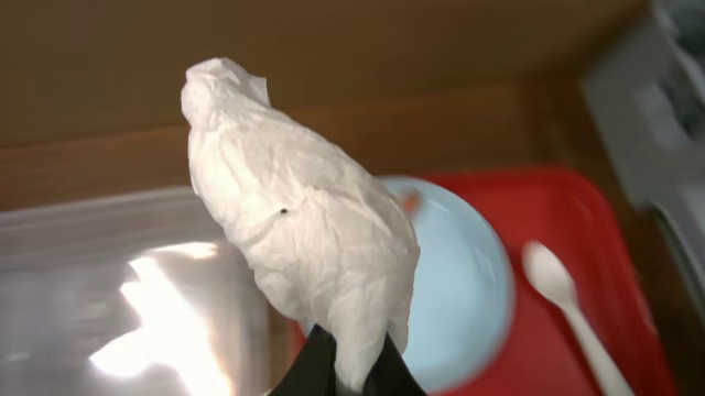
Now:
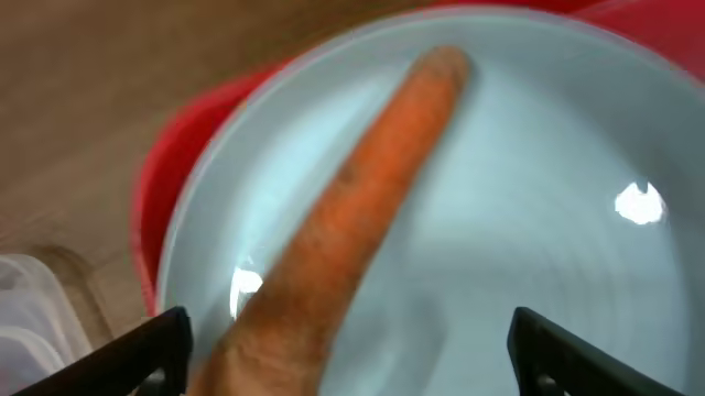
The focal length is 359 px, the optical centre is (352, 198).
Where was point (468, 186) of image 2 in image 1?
[428, 243]
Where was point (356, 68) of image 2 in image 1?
[399, 194]
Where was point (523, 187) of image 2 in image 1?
[446, 248]
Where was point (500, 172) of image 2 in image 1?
[440, 241]
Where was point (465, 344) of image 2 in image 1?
[415, 298]
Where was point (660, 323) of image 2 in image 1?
[484, 306]
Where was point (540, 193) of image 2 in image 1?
[452, 251]
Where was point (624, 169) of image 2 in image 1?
[480, 250]
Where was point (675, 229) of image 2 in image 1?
[493, 273]
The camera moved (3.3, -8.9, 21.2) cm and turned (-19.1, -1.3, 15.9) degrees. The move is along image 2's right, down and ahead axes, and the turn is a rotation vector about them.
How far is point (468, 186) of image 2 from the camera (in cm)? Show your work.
Same point in image 1: (428, 243)
Lens distortion: small
With the camera's turn undone = (428, 243) rotated by (19.1, 1.3, -15.9) degrees = (431, 99)
Disparity in y = 99 - 186 = -87 px
Pixels from centre = 99 - 198 = -99 px
Depth = (focal length × move down - pixels from centre × move ahead) / disparity = (359 × (-8.9) - (-99) × 21.2) / (-87) = (-3195.1 - (-2098.8)) / (-87) = -1096.3 / (-87) = 12.6 cm
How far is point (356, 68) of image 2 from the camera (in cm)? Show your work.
Same point in image 1: (399, 194)
Lens distortion: small
With the camera's turn undone = (399, 194) rotated by (19.1, 1.3, -15.9) degrees = (390, 55)
Disparity in x = 390 - 356 = 34 px
Pixels from centre = 390 - 352 = 38 px
Depth = (focal length × move right - pixels from centre × move ahead) / disparity = (359 × 3.3 - 38 × 21.2) / 34 = (1184.7 - 805.6) / 34 = 379.1 / 34 = 11.2 cm
